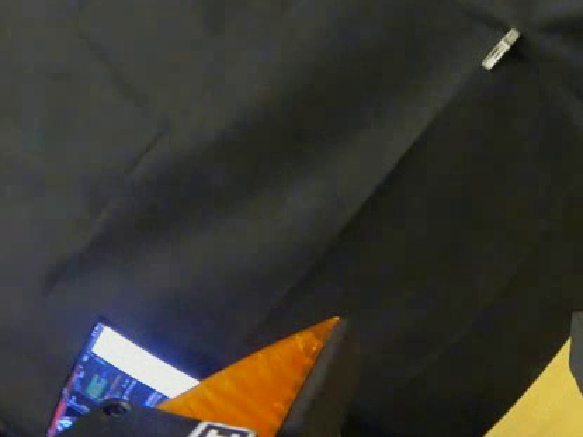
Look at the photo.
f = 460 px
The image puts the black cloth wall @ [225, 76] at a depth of 0.877 m.
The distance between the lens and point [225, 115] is 0.866 m.
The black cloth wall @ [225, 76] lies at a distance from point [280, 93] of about 0.122 m.
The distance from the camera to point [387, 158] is 0.848 m.
